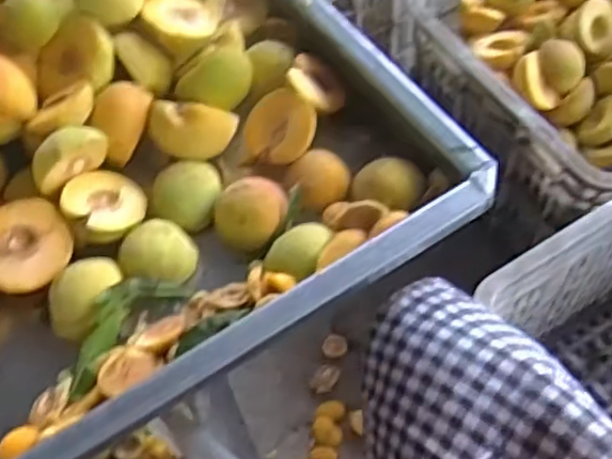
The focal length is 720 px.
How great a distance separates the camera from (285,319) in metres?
0.47

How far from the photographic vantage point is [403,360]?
0.48 m

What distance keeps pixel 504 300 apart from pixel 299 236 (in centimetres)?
25.3

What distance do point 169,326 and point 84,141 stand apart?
0.15 metres

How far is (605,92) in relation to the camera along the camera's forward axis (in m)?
0.82

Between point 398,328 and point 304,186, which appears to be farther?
point 304,186

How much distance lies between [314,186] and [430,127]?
0.10 m

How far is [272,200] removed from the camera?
0.55m

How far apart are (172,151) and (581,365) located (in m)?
0.60

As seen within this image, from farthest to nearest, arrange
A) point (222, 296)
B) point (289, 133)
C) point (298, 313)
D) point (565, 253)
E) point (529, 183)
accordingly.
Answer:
point (529, 183)
point (565, 253)
point (289, 133)
point (222, 296)
point (298, 313)

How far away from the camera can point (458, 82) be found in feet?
2.87

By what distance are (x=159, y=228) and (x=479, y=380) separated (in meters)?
0.26

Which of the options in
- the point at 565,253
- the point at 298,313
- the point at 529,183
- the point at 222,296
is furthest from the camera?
the point at 529,183

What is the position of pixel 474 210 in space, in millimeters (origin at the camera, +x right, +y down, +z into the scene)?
(119, -13, 509)

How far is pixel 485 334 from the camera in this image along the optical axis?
0.47 meters

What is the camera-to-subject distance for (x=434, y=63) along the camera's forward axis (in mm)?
906

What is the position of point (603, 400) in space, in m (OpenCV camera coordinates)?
(0.362, 0.208, 0.883)

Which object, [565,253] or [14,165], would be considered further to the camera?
[565,253]

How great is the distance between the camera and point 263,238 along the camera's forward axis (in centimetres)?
54.9

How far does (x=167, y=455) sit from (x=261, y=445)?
0.22 metres

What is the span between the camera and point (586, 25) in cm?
83.8

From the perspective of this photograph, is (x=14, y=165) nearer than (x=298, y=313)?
No

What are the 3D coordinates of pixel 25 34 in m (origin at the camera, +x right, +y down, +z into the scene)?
(-0.234, -0.162, 0.594)
